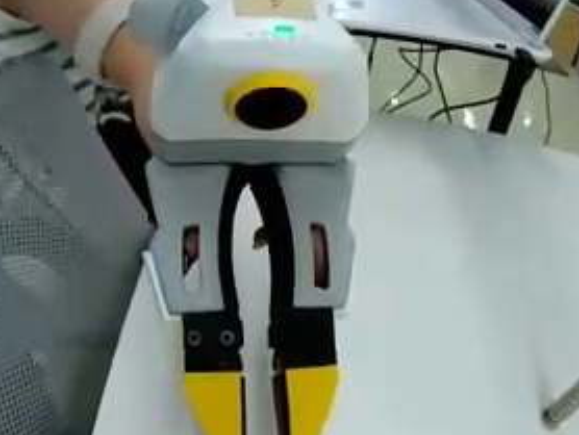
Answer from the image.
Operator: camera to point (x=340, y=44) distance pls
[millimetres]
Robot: The depth is 117 mm.
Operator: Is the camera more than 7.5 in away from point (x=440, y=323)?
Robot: Yes
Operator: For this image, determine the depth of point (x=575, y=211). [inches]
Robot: About 17.6 in.
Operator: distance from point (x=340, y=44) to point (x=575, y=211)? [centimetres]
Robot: The distance is about 46.4 cm.
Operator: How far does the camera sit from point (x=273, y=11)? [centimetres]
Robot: Around 12.0 cm.
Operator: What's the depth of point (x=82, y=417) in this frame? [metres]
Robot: Roughly 0.244 m from the viewpoint.
